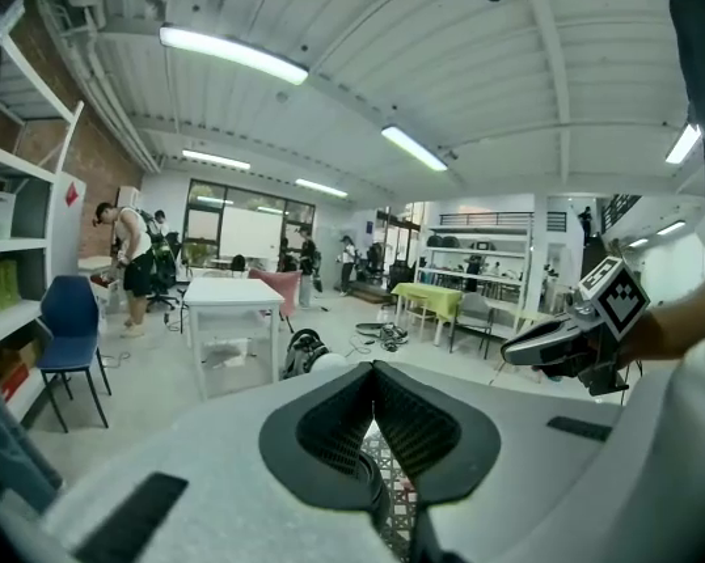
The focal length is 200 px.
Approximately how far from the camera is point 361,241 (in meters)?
5.239

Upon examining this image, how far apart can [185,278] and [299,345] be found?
13.876ft

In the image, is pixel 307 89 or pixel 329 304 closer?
pixel 307 89

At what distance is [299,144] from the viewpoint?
2.845m

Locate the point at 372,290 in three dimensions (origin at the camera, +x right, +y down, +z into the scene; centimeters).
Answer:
(50.5, 21.7, 490.4)

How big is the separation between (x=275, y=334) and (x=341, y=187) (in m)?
3.806

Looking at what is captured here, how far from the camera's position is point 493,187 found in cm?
295.8

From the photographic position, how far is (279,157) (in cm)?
305.8

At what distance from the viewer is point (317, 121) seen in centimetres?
217.8

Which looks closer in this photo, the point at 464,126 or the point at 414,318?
the point at 464,126

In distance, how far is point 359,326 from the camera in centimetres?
293.6

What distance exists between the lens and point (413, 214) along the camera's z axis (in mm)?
5295

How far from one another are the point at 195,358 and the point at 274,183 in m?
4.503

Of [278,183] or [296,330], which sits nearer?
[296,330]

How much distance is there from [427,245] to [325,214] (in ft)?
9.024

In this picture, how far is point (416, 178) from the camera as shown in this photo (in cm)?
366.4

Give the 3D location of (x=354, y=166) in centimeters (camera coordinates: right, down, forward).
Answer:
(1.7, -227.0, 354.3)
